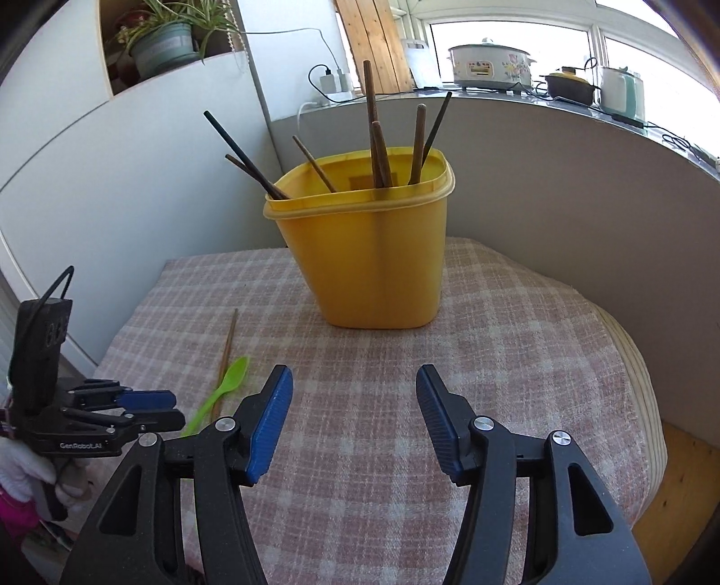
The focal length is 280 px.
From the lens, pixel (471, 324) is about 233 millimeters away.
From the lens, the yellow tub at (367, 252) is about 187 millimeters away.
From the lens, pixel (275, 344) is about 265 millimeters away.
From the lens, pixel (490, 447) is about 63 millimeters away.
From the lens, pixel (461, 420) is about 77 millimeters away.
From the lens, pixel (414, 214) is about 161 millimeters away.
